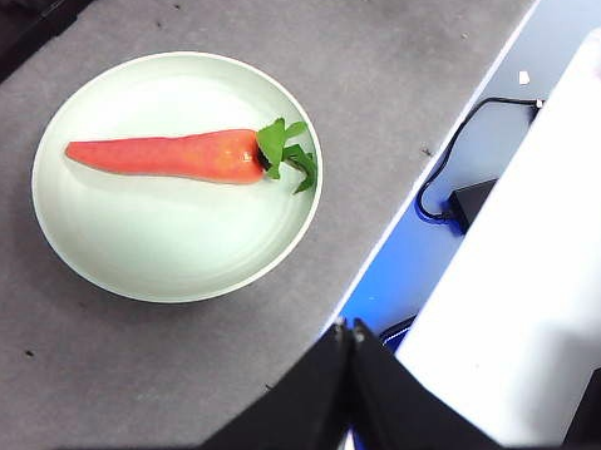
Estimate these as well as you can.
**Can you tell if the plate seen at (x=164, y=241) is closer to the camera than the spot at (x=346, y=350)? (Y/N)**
N

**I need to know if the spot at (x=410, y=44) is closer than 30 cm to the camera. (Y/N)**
N

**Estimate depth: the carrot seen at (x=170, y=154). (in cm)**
41.2 cm

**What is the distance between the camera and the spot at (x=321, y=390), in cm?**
9.5 cm

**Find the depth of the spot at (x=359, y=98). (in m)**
0.476 m

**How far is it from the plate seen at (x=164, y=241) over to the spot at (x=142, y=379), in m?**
0.096 m

